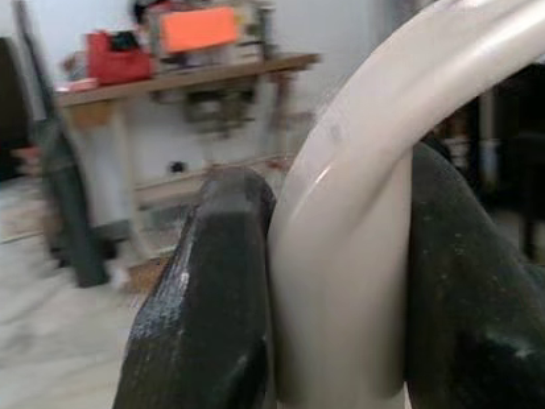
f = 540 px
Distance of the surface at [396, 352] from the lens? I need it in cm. Looks like 7.5 centimetres.
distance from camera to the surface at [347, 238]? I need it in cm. That's 6.4 centimetres.
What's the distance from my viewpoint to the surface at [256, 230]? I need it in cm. Depth: 7.5 centimetres.
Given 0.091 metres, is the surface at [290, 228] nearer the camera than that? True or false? true
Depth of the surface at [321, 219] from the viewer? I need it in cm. About 6.4 centimetres from the camera.
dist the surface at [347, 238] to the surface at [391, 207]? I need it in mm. 7 millimetres or so.
